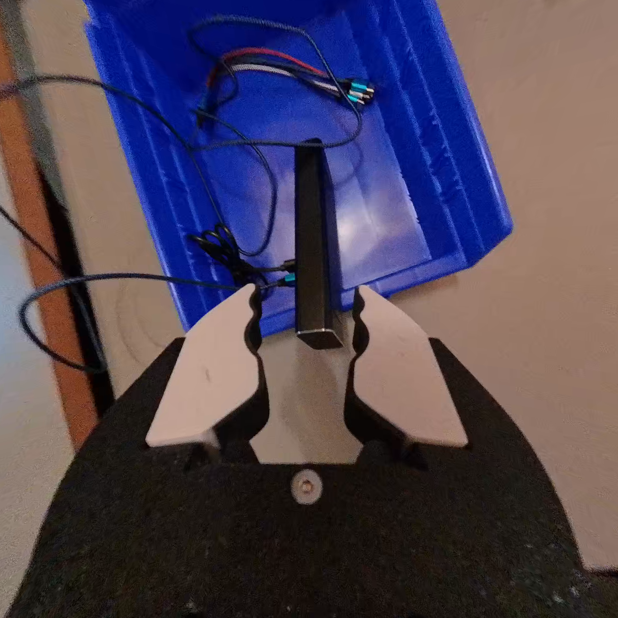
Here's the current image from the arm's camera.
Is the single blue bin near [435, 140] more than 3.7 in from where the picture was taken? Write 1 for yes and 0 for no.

1

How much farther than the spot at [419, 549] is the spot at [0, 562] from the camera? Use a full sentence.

The depth of the spot at [0, 562] exceeds that of the spot at [419, 549] by 9.8 in.

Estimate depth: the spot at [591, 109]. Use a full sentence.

Judging by eye, the spot at [591, 109] is 8.6 in from the camera.

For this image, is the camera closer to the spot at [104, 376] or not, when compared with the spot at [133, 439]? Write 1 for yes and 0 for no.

0

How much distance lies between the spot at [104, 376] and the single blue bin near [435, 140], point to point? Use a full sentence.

The Euclidean distance from the spot at [104, 376] to the single blue bin near [435, 140] measures 16.5 in.

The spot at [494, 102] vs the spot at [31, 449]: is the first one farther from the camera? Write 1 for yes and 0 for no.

0

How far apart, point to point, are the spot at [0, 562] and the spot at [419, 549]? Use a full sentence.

From the spot at [0, 562] to the spot at [419, 549] it is 19.9 in.

